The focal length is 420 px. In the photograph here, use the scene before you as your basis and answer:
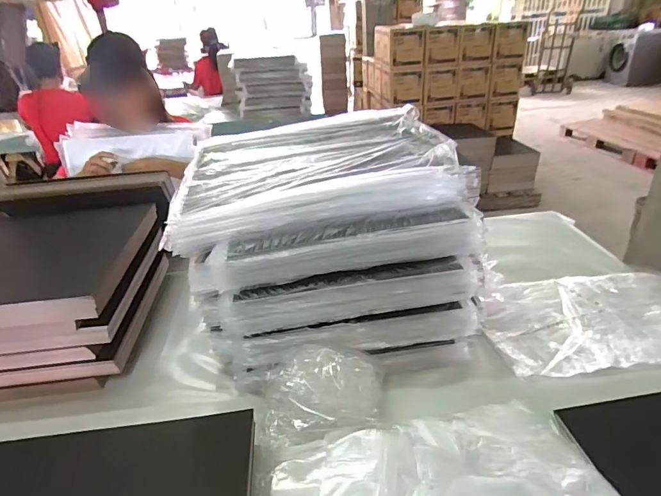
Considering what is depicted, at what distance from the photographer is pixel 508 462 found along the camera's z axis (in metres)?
0.580

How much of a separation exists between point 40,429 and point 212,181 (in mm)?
558

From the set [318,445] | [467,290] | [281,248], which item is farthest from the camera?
[467,290]

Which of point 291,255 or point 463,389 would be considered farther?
point 463,389

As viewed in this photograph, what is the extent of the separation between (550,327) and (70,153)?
145.1 cm

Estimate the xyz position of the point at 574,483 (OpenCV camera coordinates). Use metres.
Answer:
(0.312, 0.302, 0.543)

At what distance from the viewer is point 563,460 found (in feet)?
1.934

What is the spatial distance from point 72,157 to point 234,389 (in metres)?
1.046

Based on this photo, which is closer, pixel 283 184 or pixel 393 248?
pixel 393 248

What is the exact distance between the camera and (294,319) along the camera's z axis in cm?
70.0

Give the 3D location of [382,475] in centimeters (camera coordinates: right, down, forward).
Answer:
(6.9, 30.3, 56.4)

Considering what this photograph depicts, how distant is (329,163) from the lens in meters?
0.821

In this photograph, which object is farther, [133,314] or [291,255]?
[133,314]

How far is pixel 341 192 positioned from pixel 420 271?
19.2 centimetres

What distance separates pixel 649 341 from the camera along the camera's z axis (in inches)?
30.19

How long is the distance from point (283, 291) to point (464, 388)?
1.223ft

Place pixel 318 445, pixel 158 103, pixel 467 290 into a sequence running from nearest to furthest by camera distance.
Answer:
pixel 318 445
pixel 467 290
pixel 158 103

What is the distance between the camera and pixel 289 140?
3.222ft

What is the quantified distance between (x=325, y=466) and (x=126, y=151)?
1177mm

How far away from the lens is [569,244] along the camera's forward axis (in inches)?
48.44

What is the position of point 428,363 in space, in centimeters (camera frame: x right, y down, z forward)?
(18.1, 21.3, 78.1)

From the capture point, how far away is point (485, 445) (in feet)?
1.977

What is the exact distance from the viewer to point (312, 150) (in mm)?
924
